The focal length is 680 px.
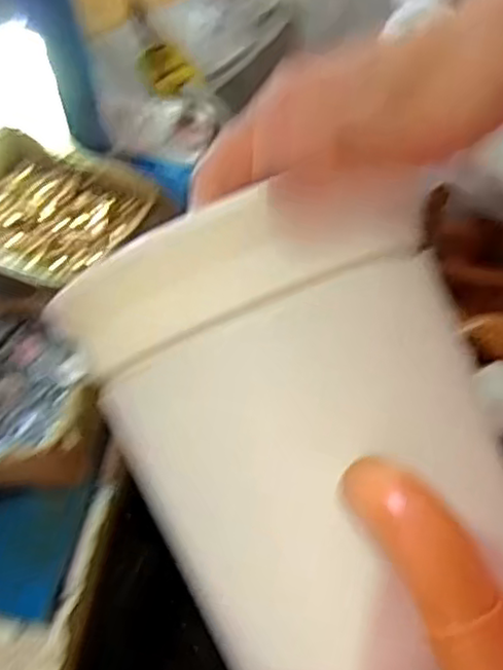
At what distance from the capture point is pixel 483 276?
956 millimetres

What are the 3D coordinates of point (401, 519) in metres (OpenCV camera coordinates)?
(0.049, 0.060, 0.212)

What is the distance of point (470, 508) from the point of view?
11.68 inches

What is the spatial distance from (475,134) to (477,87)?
0.01 metres

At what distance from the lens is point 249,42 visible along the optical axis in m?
1.14

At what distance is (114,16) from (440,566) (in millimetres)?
982

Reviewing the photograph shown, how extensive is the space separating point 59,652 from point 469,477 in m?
0.24

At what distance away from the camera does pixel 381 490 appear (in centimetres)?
22.0

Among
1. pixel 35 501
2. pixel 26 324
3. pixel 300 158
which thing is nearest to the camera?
pixel 300 158

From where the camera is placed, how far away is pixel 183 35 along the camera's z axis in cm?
113.3

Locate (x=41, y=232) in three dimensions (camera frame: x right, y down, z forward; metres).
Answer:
(-0.138, -0.064, 0.481)

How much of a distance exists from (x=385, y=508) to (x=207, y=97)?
47.1 centimetres

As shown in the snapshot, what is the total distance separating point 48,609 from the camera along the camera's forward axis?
376mm

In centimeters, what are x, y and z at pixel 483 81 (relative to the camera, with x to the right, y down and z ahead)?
(7.8, -8.3, 23.9)

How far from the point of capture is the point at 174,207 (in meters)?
0.46

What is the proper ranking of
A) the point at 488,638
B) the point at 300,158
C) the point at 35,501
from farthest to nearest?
1. the point at 35,501
2. the point at 300,158
3. the point at 488,638

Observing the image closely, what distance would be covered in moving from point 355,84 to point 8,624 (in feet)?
1.07

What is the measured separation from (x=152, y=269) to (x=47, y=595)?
0.23m

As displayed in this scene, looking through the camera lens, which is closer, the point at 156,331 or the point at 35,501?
the point at 156,331

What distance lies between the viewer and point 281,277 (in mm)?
250

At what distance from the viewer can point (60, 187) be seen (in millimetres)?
497

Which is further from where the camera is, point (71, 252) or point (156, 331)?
point (71, 252)
